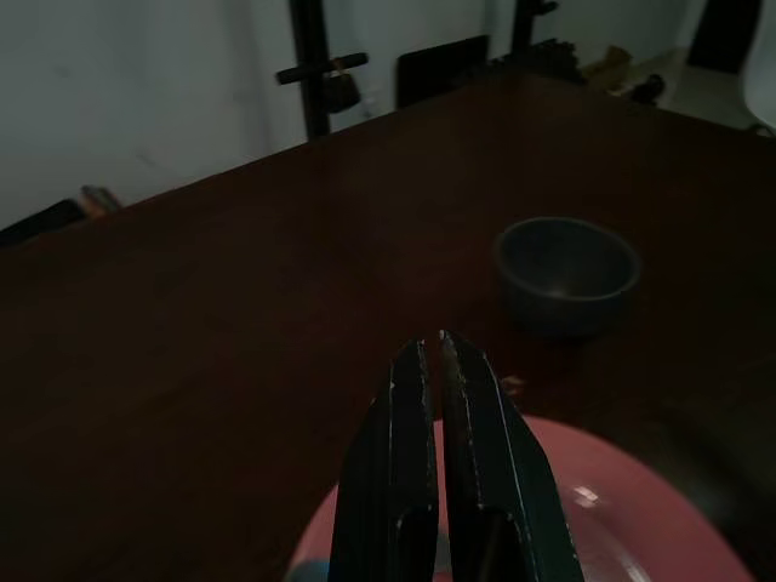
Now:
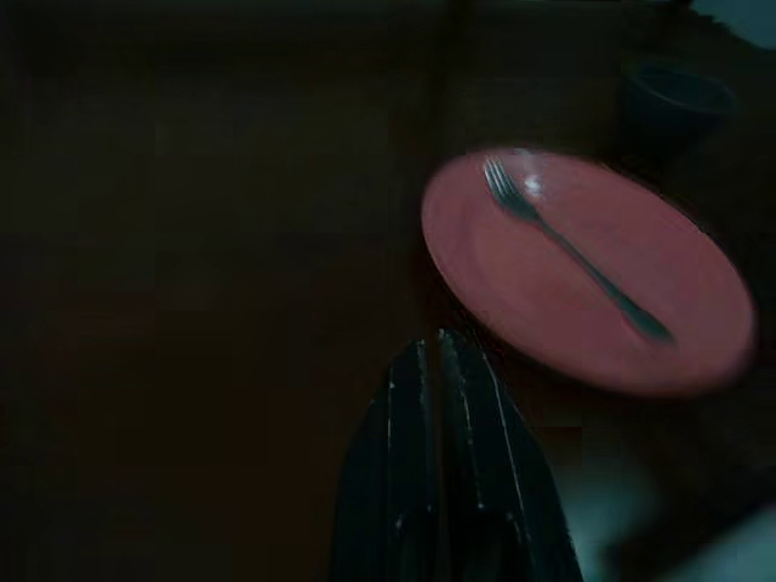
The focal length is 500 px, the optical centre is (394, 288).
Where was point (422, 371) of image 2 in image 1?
on the gripper
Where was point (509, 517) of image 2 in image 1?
on the gripper
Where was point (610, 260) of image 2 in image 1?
hidden
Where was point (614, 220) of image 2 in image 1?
hidden
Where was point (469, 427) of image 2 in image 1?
on the gripper
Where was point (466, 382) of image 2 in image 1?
on the gripper
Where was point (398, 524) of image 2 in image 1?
on the gripper
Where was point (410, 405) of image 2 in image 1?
on the gripper
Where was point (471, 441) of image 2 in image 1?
on the gripper
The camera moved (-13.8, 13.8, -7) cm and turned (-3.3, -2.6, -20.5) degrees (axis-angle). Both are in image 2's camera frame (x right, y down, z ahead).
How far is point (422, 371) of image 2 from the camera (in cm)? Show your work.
Same point in image 1: it moves with the camera, so can't triangulate
Depth ≈ 9.1 cm
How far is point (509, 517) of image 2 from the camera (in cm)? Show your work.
Same point in image 1: it moves with the camera, so can't triangulate
Depth ≈ 6.4 cm
